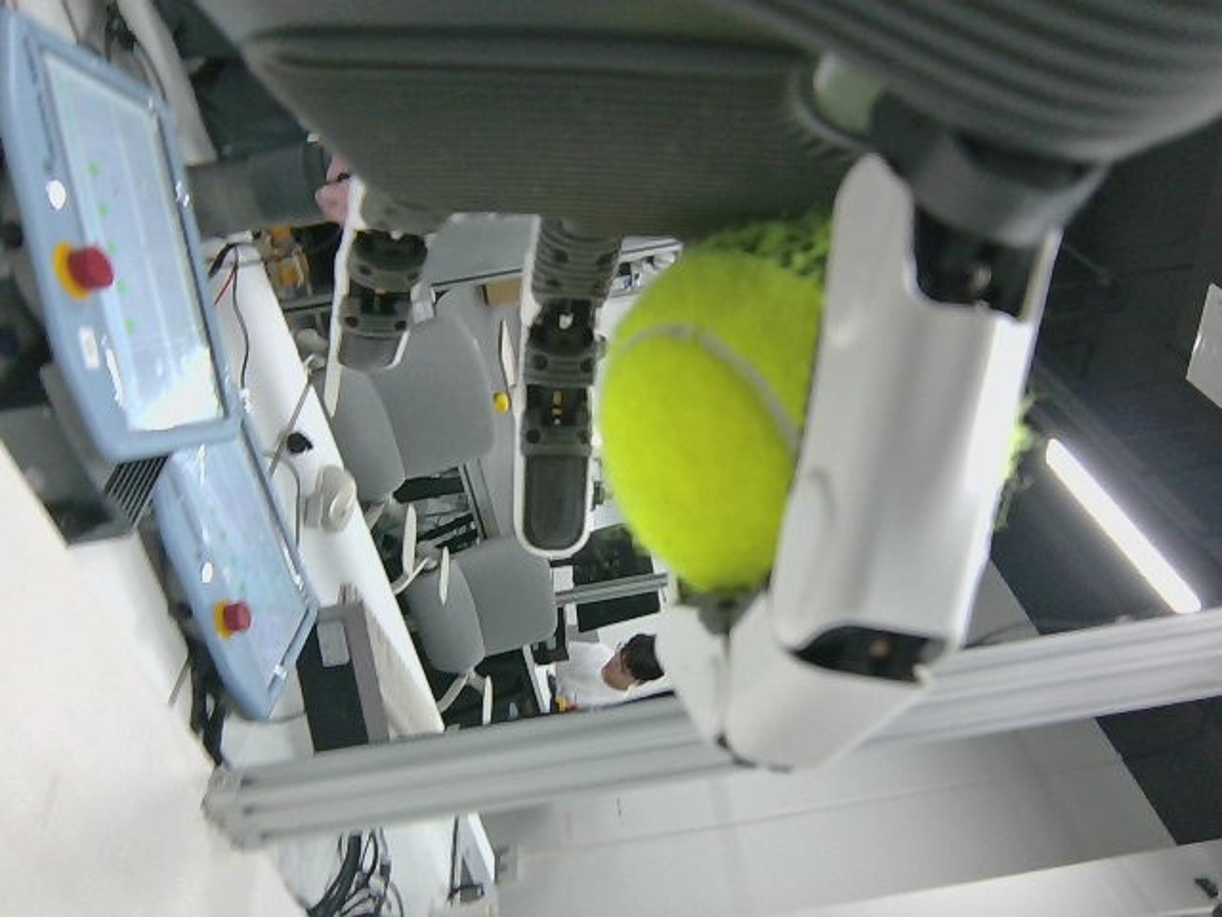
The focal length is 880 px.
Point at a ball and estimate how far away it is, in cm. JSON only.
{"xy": [709, 447], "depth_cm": 10.3}
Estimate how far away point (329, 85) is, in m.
0.085
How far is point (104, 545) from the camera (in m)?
0.697
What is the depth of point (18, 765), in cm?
46.9
